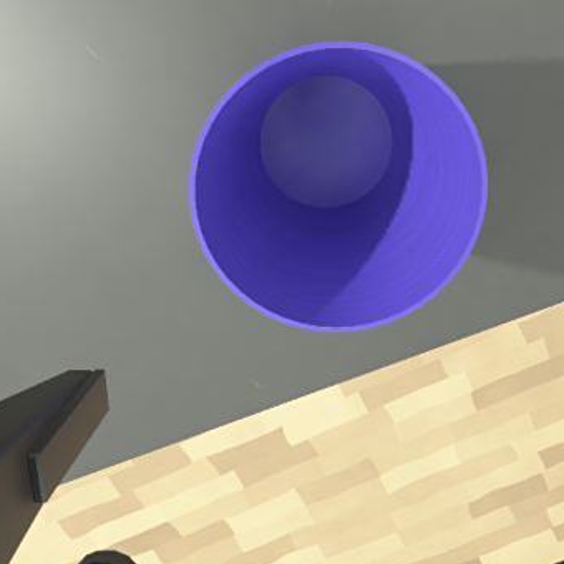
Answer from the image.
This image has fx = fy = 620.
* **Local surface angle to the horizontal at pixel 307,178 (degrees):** 0
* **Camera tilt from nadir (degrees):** 23
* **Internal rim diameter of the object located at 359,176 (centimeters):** 7.7
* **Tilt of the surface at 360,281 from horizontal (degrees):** 82
